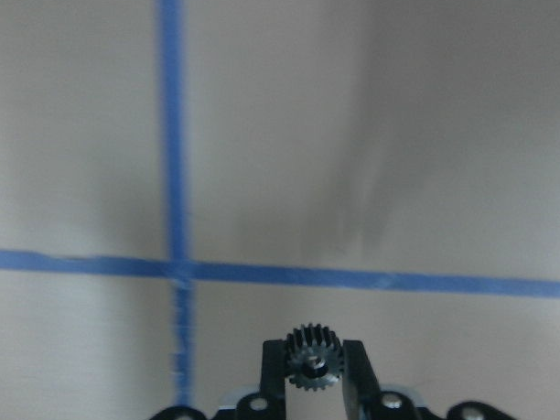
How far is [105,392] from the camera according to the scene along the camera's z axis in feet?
0.739

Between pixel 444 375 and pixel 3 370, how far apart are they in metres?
0.238

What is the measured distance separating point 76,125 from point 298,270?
4.87 inches

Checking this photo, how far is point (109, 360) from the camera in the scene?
22.0 centimetres

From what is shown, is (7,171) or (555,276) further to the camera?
(555,276)

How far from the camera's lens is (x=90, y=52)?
18.0 centimetres

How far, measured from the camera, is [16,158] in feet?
0.622

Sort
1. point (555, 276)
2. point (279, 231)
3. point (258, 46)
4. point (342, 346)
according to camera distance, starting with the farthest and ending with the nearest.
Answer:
point (555, 276), point (279, 231), point (258, 46), point (342, 346)

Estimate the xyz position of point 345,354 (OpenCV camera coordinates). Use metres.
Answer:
(0.022, 0.048, 0.141)

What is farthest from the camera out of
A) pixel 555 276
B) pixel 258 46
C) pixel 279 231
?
pixel 555 276

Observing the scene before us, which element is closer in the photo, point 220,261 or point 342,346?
point 342,346

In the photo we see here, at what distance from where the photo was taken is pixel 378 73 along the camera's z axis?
193mm

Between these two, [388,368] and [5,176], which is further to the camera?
[388,368]

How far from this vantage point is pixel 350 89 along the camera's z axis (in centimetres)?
19.4

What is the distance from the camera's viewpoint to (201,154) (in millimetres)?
196

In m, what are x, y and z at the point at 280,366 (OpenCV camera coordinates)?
(0.000, 0.049, 0.133)

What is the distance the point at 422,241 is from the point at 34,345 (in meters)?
0.205

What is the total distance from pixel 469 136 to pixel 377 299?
94mm

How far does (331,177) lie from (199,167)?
2.48 inches

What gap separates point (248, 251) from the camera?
0.691 ft

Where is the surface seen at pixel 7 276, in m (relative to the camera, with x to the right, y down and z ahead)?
(-0.131, 0.032, 0.204)

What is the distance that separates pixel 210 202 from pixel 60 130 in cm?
7.3

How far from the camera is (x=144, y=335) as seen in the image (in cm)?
21.8
